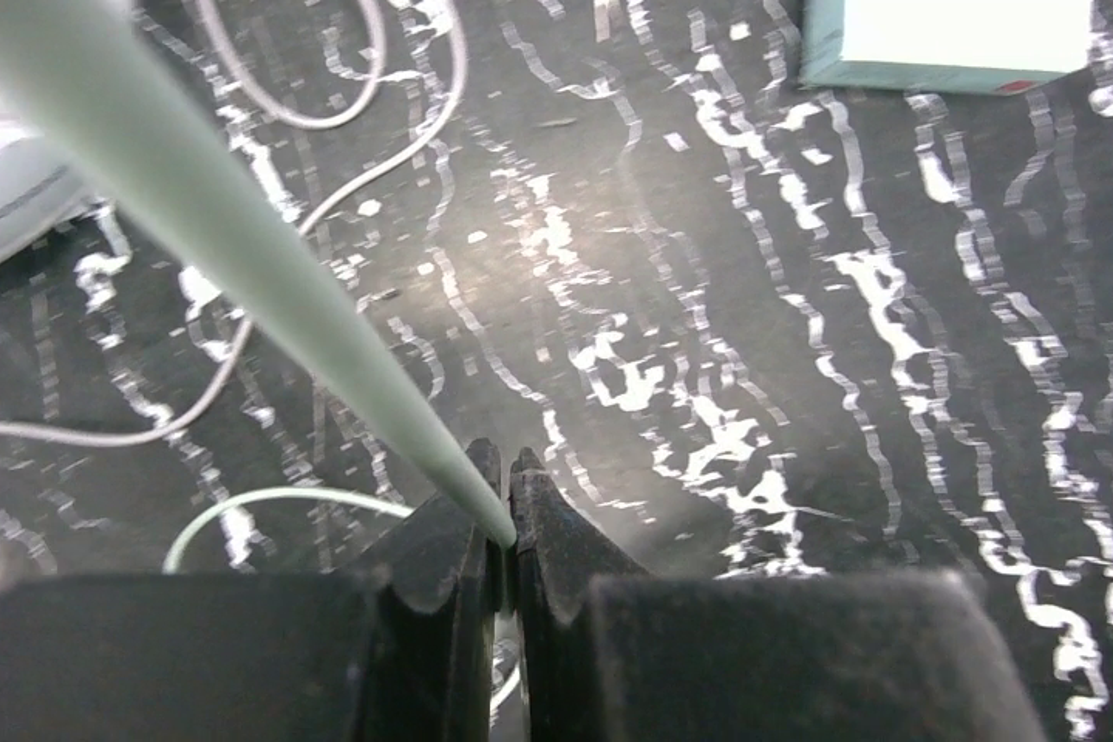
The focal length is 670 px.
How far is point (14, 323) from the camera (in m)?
0.281
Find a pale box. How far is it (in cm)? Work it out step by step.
Pixel: (939, 40)
Edges: (803, 47), (1092, 47)
Size in the image = 1092 - 803 = 289 px
Actual size ~ 12.4 cm
Distance = focal length * actual size / size in the image = 670 * 12.4 / 289 = 28.7 cm
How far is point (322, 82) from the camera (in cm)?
28.9
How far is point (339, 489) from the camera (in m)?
0.302
